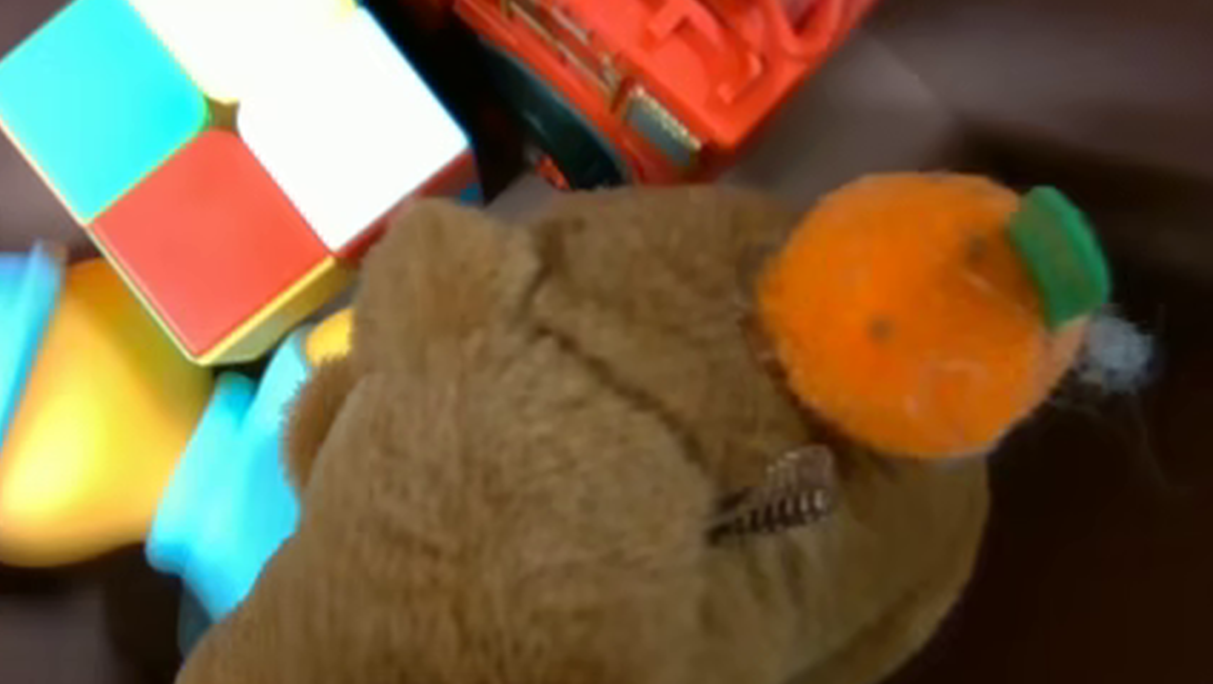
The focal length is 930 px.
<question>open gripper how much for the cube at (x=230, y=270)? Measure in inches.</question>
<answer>approximately 0.9 inches</answer>
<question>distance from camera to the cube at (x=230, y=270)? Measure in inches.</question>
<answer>approximately 5.1 inches</answer>
